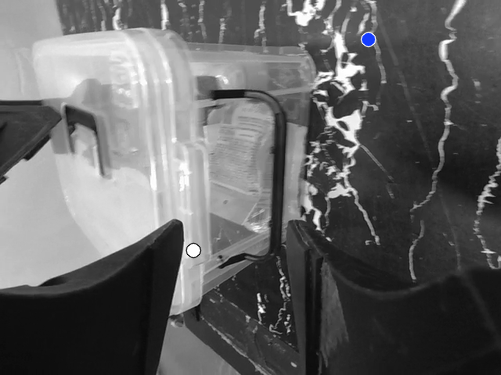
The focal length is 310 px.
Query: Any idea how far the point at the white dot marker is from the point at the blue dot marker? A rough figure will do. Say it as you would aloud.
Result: Six inches.
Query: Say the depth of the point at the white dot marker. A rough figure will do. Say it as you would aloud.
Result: Seven inches.
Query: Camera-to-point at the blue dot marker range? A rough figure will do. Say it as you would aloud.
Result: Seven inches.
